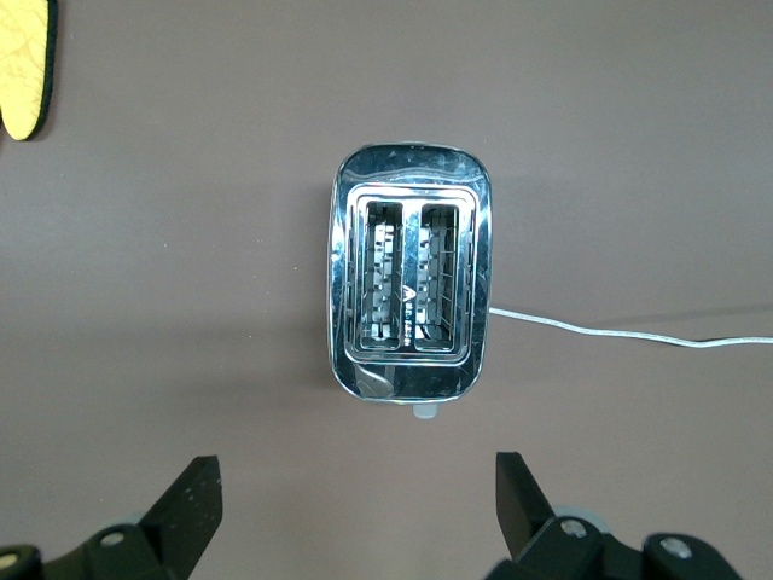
How much farther forward along the tool axis is the toaster seen at (410, 288) than the fingertips? (in centimeters) Answer: Something like 28.6 centimeters.
what's the side-to-side gap from the fingers to the toaster seen at (410, 288)
(in centimeters) Answer: Approximately 3.3 centimeters right.
For the tool to point directly at the toaster seen at (410, 288), does it move up or down in the camera picture? Answer: Shift up, then it points at the toaster seen at (410, 288).
